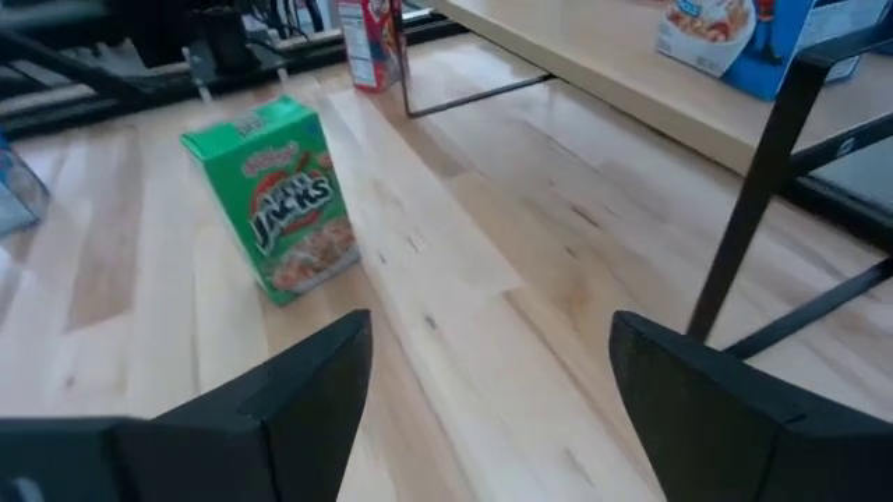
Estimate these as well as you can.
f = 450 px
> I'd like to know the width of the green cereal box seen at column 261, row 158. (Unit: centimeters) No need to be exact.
7 centimeters
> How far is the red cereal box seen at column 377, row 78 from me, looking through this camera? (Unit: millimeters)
573 millimeters
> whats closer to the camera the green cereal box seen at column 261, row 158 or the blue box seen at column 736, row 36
the blue box
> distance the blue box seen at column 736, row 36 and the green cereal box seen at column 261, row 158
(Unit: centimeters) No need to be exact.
24 centimeters
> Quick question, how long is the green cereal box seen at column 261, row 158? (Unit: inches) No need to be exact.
5 inches
